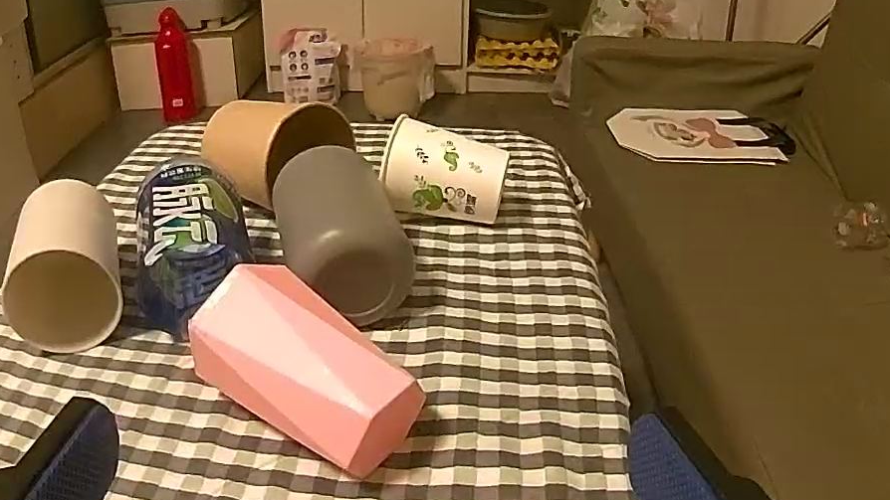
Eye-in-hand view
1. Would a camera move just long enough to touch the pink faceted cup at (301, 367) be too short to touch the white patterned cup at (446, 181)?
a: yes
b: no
a
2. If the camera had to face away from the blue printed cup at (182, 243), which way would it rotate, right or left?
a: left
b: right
b
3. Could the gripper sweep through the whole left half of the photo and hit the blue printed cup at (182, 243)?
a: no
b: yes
b
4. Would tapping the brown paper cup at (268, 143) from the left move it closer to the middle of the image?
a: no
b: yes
b
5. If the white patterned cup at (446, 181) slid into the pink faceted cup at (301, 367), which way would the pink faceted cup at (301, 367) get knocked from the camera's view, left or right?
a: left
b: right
a
